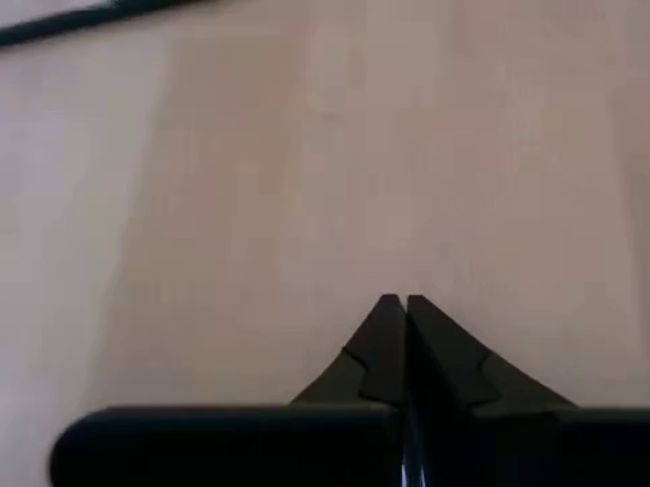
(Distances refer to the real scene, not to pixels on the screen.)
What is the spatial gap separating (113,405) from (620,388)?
0.124m

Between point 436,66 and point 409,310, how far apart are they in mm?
80

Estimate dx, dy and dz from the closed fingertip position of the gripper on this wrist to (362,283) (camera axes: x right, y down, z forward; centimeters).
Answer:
(-1.1, -0.7, 0.7)

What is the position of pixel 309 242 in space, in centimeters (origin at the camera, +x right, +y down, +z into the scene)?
(-0.4, 0.0, 12.1)

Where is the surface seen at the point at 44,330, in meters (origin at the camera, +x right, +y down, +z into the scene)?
(-0.076, 0.024, 0.127)

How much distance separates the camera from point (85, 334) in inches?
4.89

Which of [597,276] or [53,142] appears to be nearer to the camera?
[597,276]

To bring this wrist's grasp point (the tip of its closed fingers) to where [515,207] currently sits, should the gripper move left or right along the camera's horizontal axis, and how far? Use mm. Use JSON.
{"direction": "right", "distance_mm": 31}

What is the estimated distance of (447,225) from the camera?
11.6 cm

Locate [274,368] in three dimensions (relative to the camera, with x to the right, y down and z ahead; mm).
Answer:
(-12, 31, 112)

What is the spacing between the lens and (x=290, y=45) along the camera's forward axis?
144 mm

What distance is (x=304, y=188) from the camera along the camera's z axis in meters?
0.127

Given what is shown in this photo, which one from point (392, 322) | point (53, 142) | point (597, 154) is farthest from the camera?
point (53, 142)

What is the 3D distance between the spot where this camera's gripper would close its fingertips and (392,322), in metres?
0.022

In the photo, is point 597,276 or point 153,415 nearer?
point 153,415

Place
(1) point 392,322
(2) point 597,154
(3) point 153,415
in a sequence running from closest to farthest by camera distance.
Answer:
(3) point 153,415, (1) point 392,322, (2) point 597,154

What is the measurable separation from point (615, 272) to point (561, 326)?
0.79 inches

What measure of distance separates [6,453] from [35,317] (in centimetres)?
3.4

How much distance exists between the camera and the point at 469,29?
5.29 inches

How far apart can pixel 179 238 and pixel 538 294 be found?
9.8 cm

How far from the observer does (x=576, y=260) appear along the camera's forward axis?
0.350ft

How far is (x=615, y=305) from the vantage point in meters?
0.102

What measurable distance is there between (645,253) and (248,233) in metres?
0.105

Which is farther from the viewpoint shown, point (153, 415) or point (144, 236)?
point (144, 236)

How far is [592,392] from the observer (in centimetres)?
9.7

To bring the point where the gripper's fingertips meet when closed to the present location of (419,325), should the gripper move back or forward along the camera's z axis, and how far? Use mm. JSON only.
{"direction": "back", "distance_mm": 23}

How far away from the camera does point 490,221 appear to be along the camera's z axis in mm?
114
